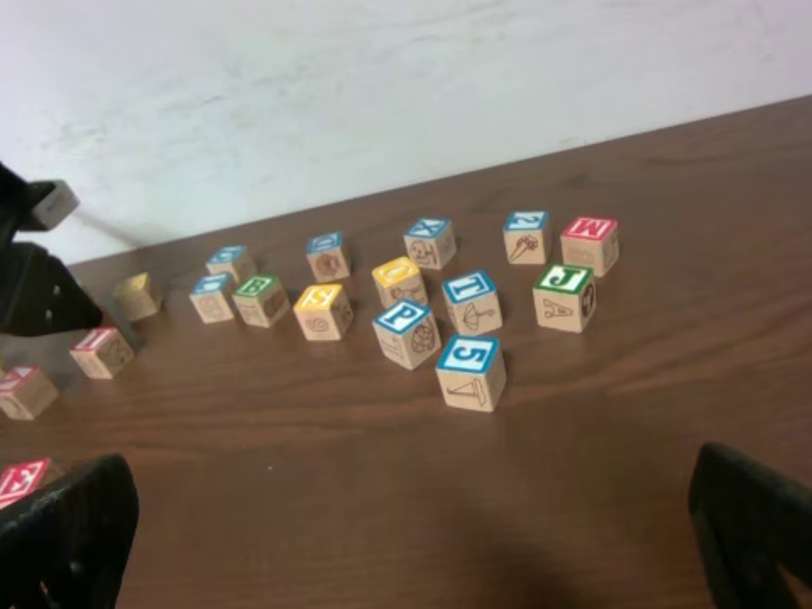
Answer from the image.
The gripper needs to line up with the block seen at (469, 364); what side-to-side move does that take?
A) right 3.6cm
B) left 3.6cm
A) right 3.6cm

whats the distance gripper tips -> the red-rimmed cube seen at (589, 237)
A) 31.9cm
B) 20.5cm
C) 13.2cm
A) 31.9cm

Teleop check — nudging the hand 10cm forward, would it still be short of the block seen at (469, 364)?
A) Yes
B) No
A) Yes

